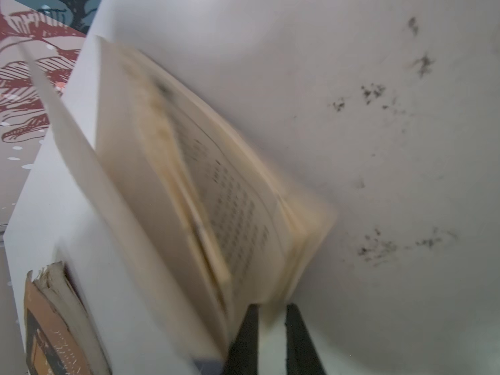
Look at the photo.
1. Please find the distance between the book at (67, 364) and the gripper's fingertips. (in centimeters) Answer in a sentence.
That's about 30.5cm.
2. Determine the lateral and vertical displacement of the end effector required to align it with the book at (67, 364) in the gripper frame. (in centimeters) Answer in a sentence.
The gripper should go 22.8cm to the left and 18.8cm down.
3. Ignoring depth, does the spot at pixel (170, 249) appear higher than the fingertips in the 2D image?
Yes.
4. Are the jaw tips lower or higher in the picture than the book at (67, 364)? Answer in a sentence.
The jaw tips are higher in the picture.
